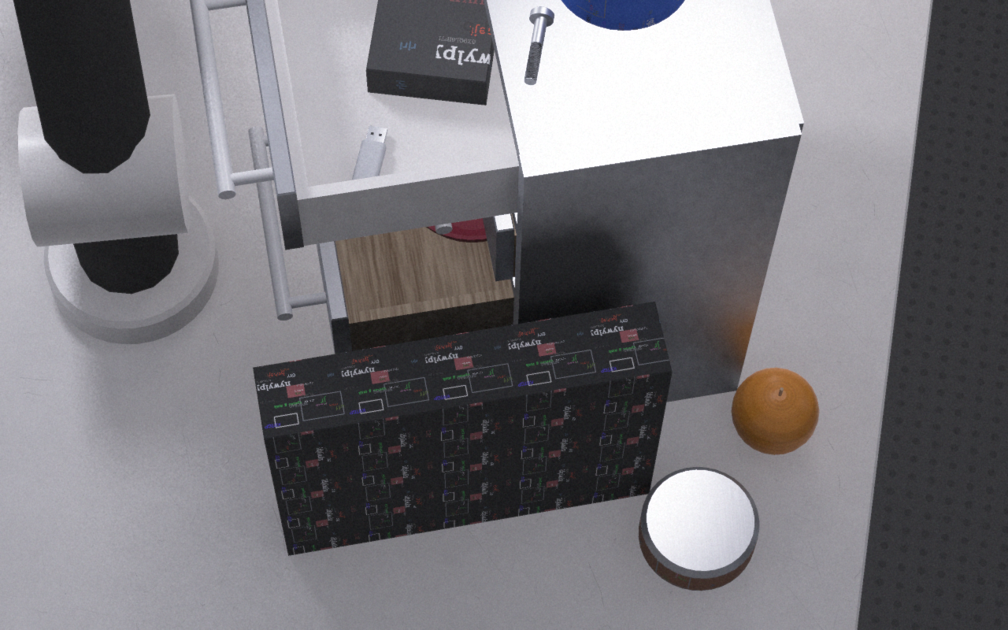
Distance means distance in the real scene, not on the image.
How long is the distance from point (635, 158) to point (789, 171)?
110 mm

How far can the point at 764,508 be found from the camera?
5.496 ft

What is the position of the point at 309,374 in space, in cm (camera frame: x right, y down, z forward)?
(-12.6, 3.8, 148.1)

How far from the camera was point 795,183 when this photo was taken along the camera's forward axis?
1.795 m

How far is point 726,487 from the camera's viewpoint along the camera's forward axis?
1644mm

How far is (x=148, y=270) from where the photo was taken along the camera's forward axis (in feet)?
5.527

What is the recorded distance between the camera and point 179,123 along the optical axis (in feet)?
5.363

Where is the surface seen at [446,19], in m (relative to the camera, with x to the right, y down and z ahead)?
(-0.037, -0.191, 1.482)

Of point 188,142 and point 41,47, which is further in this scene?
point 188,142

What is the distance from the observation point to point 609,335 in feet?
4.909

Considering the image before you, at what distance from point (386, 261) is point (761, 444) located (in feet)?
0.992

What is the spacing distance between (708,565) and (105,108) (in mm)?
525

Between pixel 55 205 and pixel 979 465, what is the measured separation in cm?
132.6

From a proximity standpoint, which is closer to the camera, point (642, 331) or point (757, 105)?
point (757, 105)

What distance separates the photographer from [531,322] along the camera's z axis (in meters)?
1.500

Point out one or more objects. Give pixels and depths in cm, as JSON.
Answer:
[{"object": "box", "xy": [465, 427], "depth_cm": 150.3}, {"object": "bolt", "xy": [535, 54], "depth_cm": 138.9}]

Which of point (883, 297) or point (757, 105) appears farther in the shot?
point (883, 297)

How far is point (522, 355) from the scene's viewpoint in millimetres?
1489
